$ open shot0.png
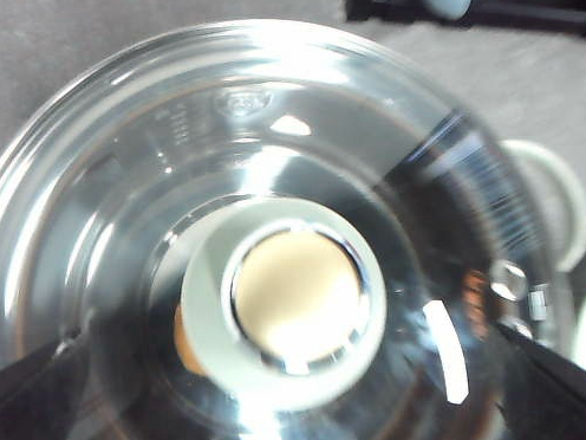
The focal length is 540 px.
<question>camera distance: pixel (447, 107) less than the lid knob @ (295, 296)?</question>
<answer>no</answer>
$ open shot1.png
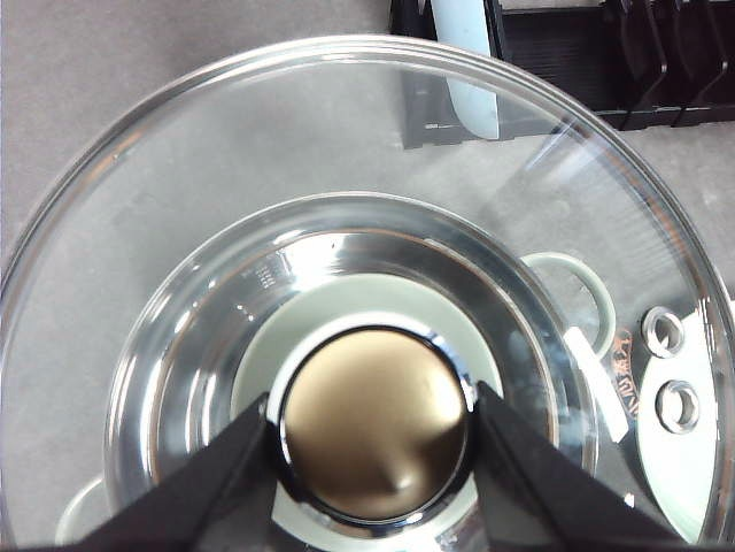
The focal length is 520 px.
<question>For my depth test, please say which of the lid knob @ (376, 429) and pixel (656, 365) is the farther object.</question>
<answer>pixel (656, 365)</answer>
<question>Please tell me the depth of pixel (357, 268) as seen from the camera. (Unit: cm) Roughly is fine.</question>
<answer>~17 cm</answer>
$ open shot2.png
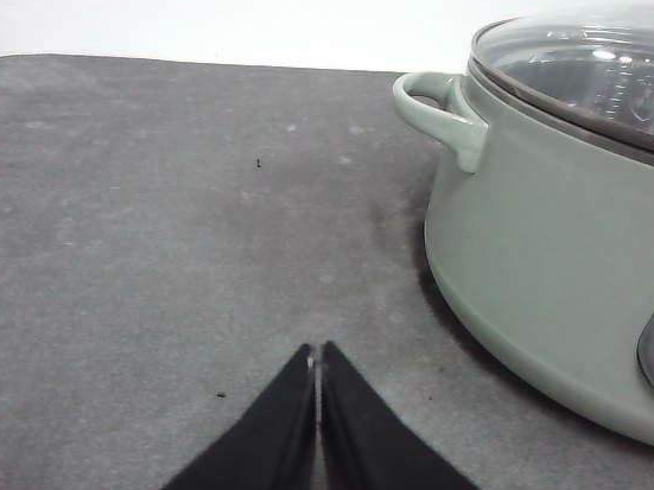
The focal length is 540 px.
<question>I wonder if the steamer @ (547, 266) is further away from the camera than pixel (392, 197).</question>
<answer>no</answer>
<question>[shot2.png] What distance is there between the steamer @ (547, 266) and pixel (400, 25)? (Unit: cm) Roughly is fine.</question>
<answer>~55 cm</answer>
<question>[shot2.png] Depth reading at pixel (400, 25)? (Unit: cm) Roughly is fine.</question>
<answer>~69 cm</answer>
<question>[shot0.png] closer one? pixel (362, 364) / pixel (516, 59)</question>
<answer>pixel (362, 364)</answer>
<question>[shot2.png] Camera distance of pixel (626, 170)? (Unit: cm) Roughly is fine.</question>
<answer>~19 cm</answer>
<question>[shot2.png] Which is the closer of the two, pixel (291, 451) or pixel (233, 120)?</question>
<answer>pixel (291, 451)</answer>
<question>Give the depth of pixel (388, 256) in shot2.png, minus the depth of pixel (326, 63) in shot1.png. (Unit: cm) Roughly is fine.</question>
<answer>20 cm</answer>
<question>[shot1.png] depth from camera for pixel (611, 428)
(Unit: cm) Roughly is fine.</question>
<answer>~16 cm</answer>
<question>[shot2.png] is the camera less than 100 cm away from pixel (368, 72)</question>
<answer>yes</answer>
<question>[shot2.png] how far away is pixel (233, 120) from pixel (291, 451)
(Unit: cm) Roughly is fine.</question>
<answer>~50 cm</answer>
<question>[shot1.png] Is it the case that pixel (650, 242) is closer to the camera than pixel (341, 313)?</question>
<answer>no</answer>
